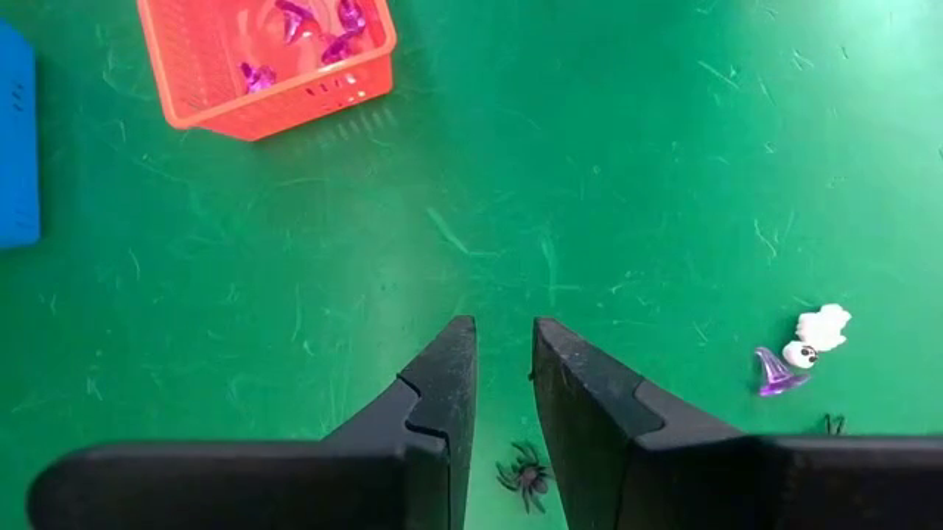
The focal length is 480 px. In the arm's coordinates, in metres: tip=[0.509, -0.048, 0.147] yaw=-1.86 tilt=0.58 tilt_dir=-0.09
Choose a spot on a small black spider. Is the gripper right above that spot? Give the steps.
Small black spider: at (525, 479)
Spot straight below the gripper: (524, 357)
Offset right in the image ≈ 0.000 m
Offset up in the image ≈ -0.059 m
Image right, in the arm's axes = (cos(yaw), sin(yaw)) = (cos(-1.86), sin(-1.86)) = (-0.285, -0.958)
Image up, in the arm's axes = (-sin(yaw), cos(yaw)) = (0.958, -0.285)
Move = offset right × image right + offset up × image up = 0.000 × (-0.285, -0.958) + (-0.059) × (0.958, -0.285) = (-0.057, 0.017) m
Target = tip + move = (0.509, -0.048) + (-0.057, 0.017) = (0.452, -0.031) m
Distance to move = √((-0.057)² + 0.017²) = 0.059 m
Lined up (within 0.02 m)? 0.059 ≥ 0.02, so no
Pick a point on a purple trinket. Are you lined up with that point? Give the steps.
Purple trinket: at (784, 380)
Spot straight below the gripper: (524, 357)
Offset right in the image ≈ 0.127 m
Offset up in the image ≈ -0.011 m
Image right, in the arm's axes = (cos(yaw), sin(yaw)) = (cos(-1.86), sin(-1.86)) = (-0.285, -0.958)
Image up, in the arm's axes = (-sin(yaw), cos(yaw)) = (0.958, -0.285)
Move = offset right × image right + offset up × image up = 0.127 × (-0.285, -0.958) + (-0.011) × (0.958, -0.285) = (-0.047, -0.119) m
Target = tip + move = (0.509, -0.048) + (-0.047, -0.119) = (0.462, -0.167) m
Distance to move = √((-0.047)² + (-0.119)²) = 0.128 m
Lined up (within 0.02 m)? 0.128 ≥ 0.02, so no
